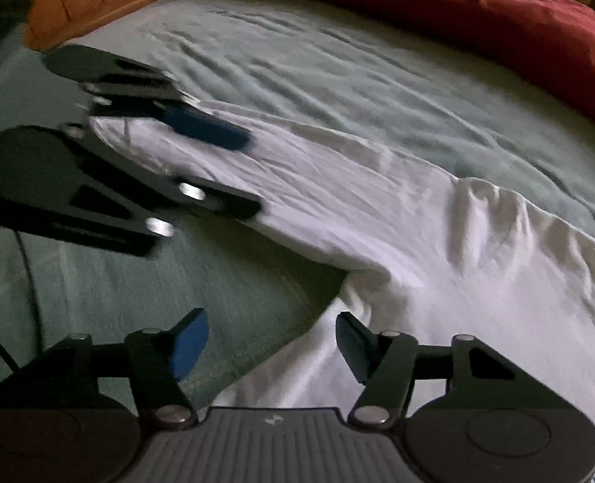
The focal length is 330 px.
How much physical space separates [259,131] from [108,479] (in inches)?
11.76

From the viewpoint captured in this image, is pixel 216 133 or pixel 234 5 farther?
pixel 234 5

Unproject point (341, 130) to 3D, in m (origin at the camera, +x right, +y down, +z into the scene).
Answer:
(0.042, -0.103, 0.297)

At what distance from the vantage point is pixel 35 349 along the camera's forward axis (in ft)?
0.611

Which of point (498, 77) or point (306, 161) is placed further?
point (498, 77)

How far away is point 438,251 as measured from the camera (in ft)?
0.676

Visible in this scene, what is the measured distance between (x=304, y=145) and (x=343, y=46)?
24.4cm

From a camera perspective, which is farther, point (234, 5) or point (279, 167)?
point (234, 5)

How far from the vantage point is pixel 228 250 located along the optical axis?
0.224m

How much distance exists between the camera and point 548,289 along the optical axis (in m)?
0.183

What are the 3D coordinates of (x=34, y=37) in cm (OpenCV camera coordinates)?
(-77.8, -62.1, 63.0)

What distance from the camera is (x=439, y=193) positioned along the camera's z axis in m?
0.238

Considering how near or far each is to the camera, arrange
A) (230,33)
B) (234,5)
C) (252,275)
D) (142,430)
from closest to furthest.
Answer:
(142,430) → (252,275) → (230,33) → (234,5)

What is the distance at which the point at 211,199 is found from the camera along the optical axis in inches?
5.25

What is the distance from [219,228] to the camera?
0.772ft

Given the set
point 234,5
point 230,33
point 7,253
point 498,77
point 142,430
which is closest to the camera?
point 142,430

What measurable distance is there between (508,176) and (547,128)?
0.132m

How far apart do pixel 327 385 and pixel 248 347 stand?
0.164 ft

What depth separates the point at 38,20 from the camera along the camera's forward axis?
605 mm

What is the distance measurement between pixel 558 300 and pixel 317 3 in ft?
2.169

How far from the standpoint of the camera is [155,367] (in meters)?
0.072

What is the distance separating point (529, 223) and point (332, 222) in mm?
154

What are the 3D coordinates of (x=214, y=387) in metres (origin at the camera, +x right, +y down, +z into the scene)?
(-0.045, 0.082, 0.171)
